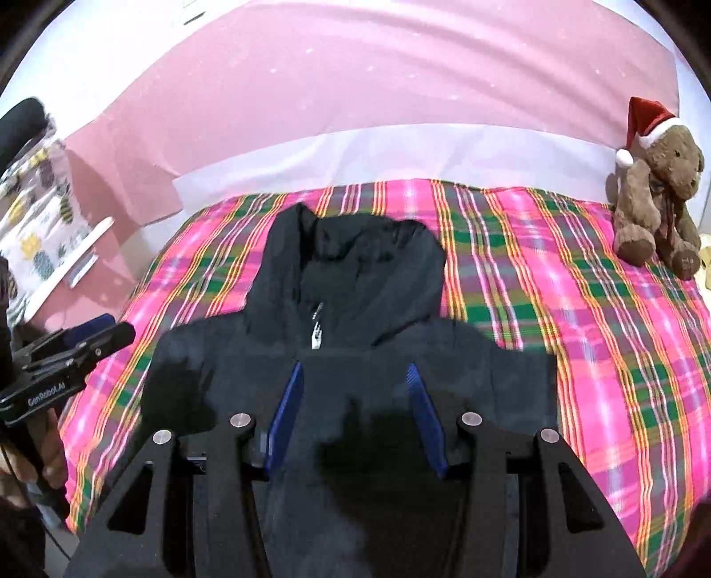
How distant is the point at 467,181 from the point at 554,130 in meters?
0.29

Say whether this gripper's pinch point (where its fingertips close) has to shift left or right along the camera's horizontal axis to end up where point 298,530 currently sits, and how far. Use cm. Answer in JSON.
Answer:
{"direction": "left", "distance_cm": 5.0}

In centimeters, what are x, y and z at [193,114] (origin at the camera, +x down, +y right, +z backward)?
(-55.1, -48.0, -57.7)

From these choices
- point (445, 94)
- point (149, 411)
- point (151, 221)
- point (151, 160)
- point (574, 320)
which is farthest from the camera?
point (151, 221)

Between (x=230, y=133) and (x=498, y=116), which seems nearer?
(x=498, y=116)

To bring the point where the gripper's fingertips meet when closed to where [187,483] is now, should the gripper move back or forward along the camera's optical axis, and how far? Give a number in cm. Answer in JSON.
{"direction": "back", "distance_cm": 7.5}

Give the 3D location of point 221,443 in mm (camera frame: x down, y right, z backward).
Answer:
(39, -36, -60)

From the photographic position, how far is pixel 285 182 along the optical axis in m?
0.72

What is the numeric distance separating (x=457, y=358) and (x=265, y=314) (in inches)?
9.87

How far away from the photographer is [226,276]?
0.51 m

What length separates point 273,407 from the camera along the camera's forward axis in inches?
3.13

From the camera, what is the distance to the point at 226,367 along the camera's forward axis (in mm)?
295

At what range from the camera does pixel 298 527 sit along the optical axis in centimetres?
17.8

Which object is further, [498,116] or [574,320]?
[498,116]

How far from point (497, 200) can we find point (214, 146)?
2.631 ft

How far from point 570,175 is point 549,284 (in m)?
0.41

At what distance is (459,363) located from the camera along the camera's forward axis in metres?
0.28

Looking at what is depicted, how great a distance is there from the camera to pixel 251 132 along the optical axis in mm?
618

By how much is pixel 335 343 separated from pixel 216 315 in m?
0.20

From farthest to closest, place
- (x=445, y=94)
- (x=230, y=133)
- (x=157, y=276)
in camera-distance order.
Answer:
(x=230, y=133) → (x=157, y=276) → (x=445, y=94)

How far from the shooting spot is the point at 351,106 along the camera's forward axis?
1.766ft

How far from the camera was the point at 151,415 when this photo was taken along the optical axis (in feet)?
0.85

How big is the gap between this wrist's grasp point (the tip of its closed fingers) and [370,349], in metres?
0.17

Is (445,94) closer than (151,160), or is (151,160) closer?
(445,94)

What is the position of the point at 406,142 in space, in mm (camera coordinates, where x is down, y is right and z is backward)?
(-381, 131, -583)

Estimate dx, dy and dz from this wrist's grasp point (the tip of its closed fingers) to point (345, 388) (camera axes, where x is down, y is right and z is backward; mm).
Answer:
(52, -8, -129)

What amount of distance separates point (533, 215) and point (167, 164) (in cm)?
111.8
